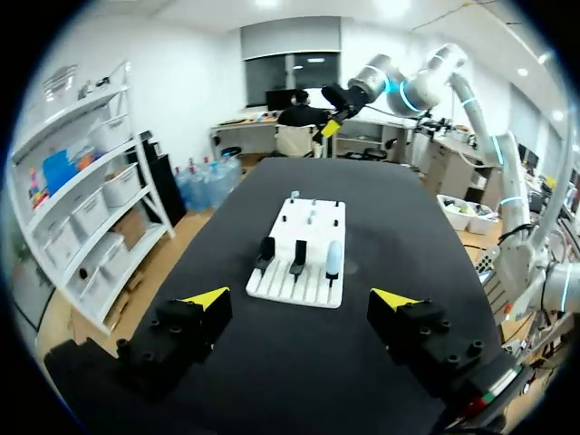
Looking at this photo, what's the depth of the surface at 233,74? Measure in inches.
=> 92.9
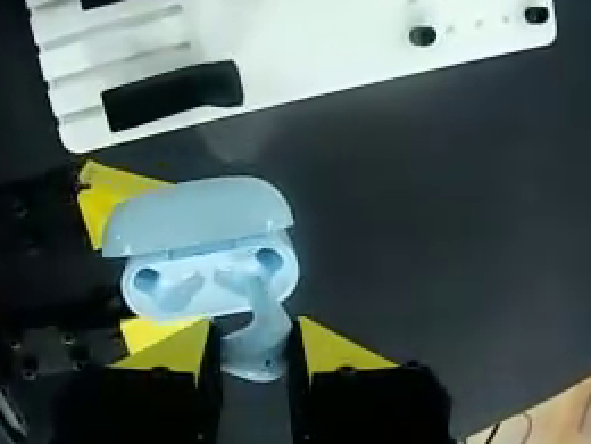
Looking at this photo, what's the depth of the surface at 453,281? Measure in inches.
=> 12.3
